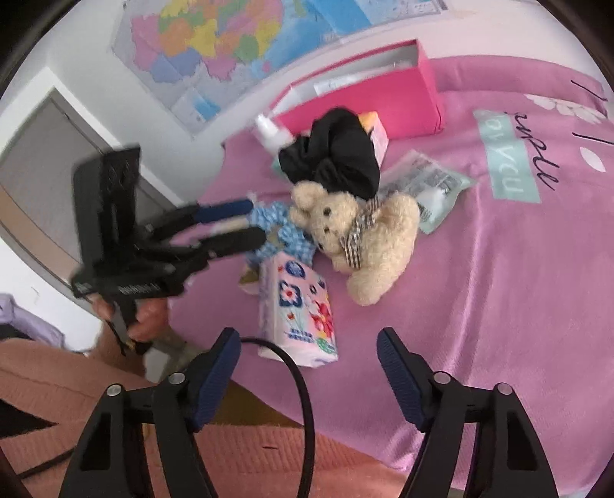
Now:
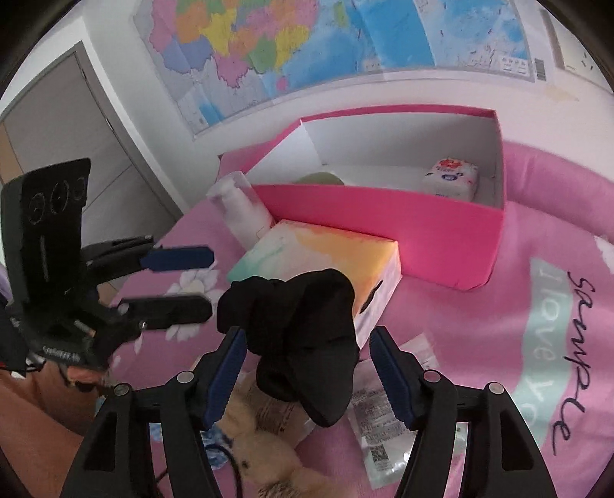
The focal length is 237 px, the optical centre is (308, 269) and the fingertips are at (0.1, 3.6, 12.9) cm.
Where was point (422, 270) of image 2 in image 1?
[400, 132]
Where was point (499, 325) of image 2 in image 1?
[461, 136]
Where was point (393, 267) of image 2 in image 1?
[379, 127]
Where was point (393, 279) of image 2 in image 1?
[382, 135]
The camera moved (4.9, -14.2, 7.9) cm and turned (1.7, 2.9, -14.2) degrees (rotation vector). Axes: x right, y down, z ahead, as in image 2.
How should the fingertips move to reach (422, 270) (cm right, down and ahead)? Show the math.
In image 1: (400, 132)
Lens distortion: too large to triangulate
Depth by eye ~ 18.1 cm
Right of the camera ~ 9.5 cm
Down from the camera ~ 0.1 cm
From the fingertips = (right, down, depth) - fingertips = (9.5, 0.1, 18.1) - (0.1, 3.6, 12.9) = (9.4, -3.5, 5.2) cm
Between the fingers? no
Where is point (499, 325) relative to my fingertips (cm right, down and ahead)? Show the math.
In image 1: (461, 136)
Lens distortion: too large to triangulate
Depth by eye ~ 13.4 cm
Right of the camera ~ 14.6 cm
Down from the camera ~ 4.3 cm
From the fingertips = (right, down, depth) - fingertips = (14.6, 4.3, 13.4) - (0.1, 3.6, 12.9) = (14.5, 0.7, 0.5) cm
Between the fingers? no
